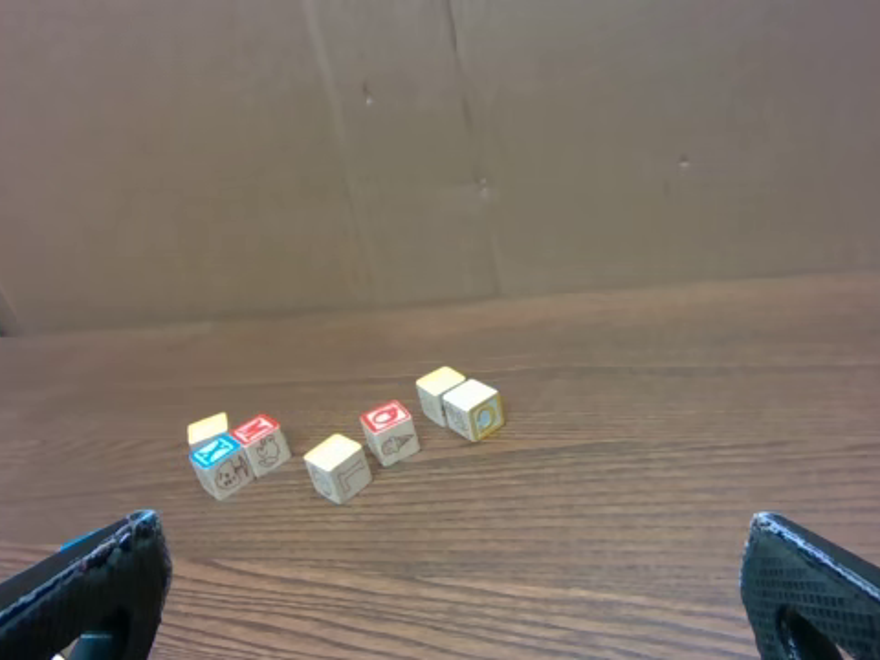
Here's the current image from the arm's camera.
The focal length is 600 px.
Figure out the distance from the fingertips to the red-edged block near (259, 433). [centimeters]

37.7

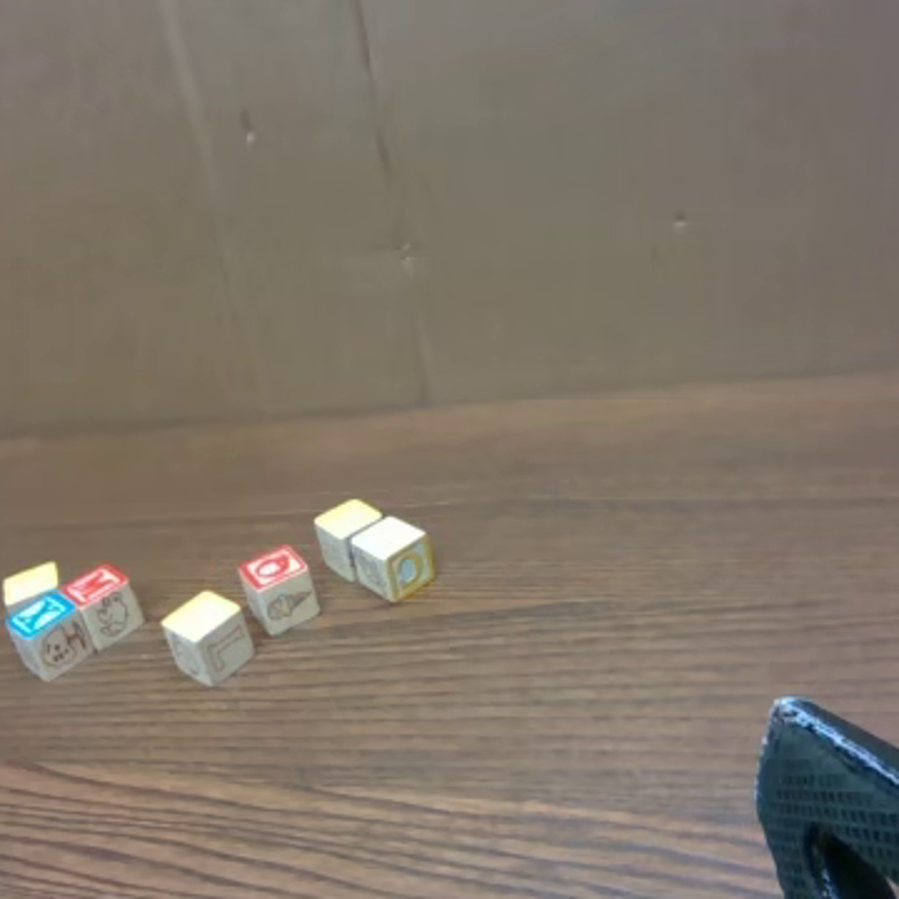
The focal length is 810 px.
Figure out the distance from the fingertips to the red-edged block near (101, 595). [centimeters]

37.3

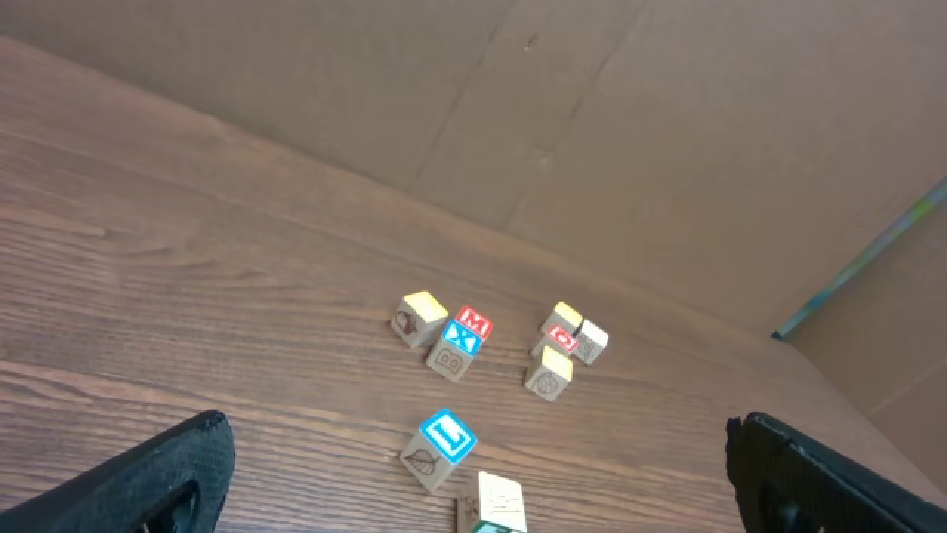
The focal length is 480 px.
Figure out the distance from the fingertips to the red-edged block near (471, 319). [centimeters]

30.8

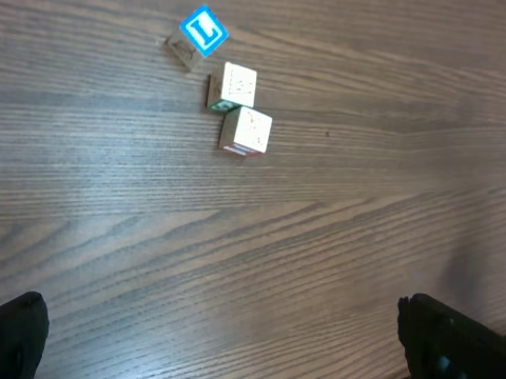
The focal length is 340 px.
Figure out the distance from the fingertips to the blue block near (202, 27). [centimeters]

22.4

